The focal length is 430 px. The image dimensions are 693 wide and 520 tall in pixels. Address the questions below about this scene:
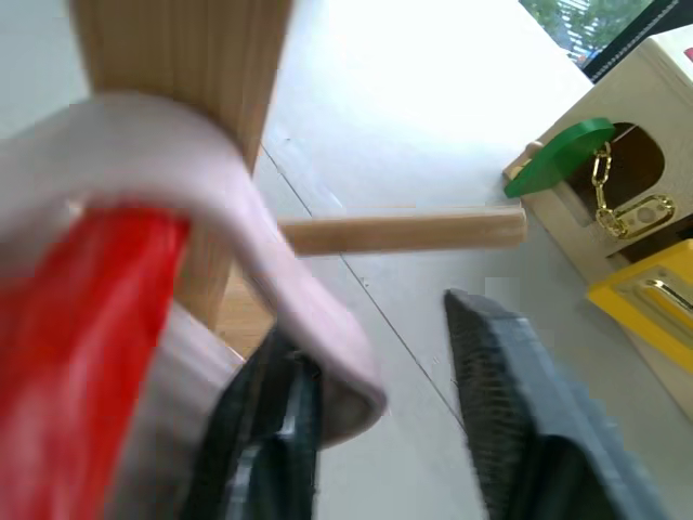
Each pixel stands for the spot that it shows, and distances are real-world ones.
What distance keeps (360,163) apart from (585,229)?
0.565 ft

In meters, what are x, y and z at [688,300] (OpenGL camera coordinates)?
(0.206, -0.024, -0.250)

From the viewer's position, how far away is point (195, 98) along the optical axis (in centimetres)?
6.5

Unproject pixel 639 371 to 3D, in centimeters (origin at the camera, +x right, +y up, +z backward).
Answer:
(22.3, -8.3, -31.4)

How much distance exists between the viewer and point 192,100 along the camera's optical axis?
0.216 feet

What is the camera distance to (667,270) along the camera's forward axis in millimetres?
242

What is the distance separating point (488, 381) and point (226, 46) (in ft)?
0.217

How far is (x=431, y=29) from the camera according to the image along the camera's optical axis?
404mm

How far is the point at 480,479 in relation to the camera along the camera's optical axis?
0.246 ft

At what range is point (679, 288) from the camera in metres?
0.247

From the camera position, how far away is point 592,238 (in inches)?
12.20

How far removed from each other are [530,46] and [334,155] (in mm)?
304

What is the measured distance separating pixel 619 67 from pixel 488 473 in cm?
27.3

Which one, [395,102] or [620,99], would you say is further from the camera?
[395,102]

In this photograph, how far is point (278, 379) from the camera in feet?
0.217

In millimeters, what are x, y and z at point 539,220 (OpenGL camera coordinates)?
(159, 32, -340)

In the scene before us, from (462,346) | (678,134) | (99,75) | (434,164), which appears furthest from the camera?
(434,164)

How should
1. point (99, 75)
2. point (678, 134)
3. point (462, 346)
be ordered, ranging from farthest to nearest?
1. point (678, 134)
2. point (462, 346)
3. point (99, 75)

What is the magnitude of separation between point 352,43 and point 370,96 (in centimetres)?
5.8

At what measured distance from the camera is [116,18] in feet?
0.189

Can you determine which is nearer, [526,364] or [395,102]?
[526,364]

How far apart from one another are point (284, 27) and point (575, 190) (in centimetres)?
29.6

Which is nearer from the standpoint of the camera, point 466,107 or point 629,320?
point 629,320
